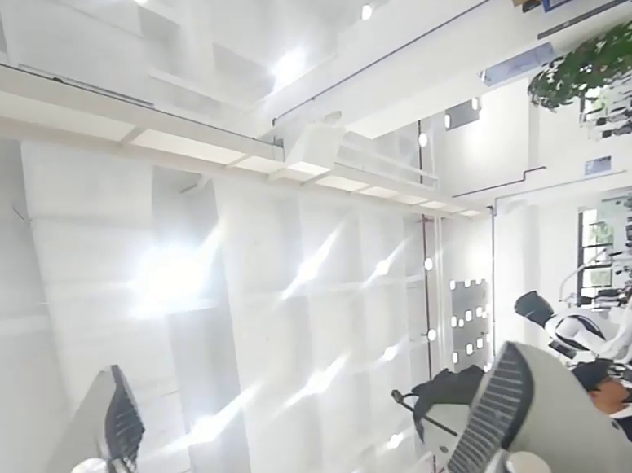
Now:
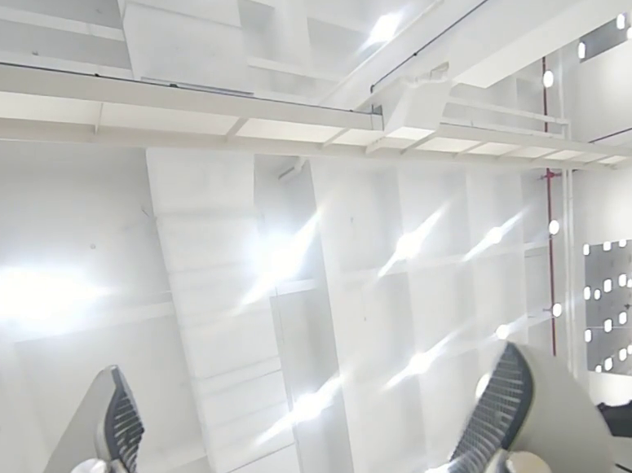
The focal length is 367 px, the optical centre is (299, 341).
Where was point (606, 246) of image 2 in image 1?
[466, 283]
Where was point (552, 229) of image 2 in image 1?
[427, 266]
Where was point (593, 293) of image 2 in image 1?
[458, 321]
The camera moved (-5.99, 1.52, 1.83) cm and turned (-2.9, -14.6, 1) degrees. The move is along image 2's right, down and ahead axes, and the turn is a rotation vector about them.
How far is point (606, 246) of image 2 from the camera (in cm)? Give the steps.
In image 1: (466, 283)
Lens distortion: small
With the camera's turn undone = (466, 283) rotated by (2.9, 14.6, -1) degrees = (598, 248)
Shift in x = 598 − 606 = -8 px, too small to triangulate
Depth by eye ≈ 534.6 cm
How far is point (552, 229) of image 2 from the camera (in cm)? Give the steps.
In image 1: (427, 266)
Lens distortion: small
With the camera's turn undone = (427, 266) rotated by (2.9, 14.6, -1) degrees = (546, 231)
Shift in x = 546 − 552 = -6 px, too small to triangulate
Depth by eye ≈ 546.5 cm
